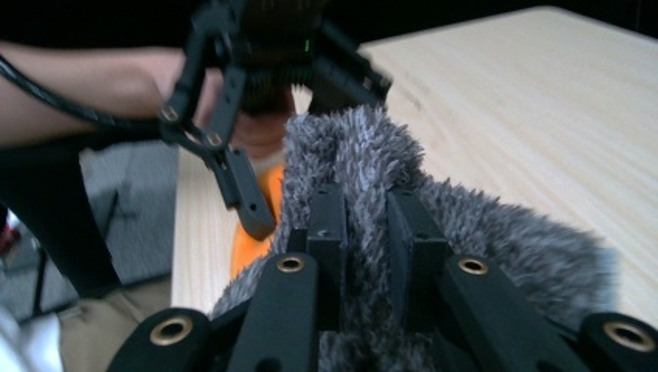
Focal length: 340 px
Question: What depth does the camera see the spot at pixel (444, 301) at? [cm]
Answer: 6.5

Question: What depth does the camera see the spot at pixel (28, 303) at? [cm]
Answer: 101.3

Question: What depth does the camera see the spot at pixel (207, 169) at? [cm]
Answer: 33.0

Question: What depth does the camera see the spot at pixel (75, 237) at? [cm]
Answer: 40.9

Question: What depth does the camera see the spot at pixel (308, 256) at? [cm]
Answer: 6.8

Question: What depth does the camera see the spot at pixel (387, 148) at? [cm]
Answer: 9.5

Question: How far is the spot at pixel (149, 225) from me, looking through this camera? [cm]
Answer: 121.5

